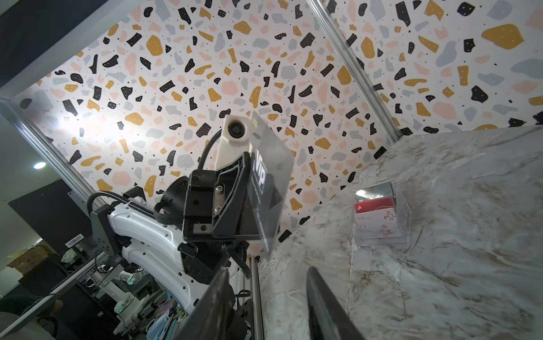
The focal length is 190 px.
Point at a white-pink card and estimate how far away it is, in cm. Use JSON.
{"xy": [379, 219], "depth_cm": 40.8}
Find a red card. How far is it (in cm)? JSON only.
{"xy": [375, 203], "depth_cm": 43.3}
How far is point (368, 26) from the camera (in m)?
0.594
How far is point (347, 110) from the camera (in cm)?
74.8
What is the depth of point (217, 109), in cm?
71.5
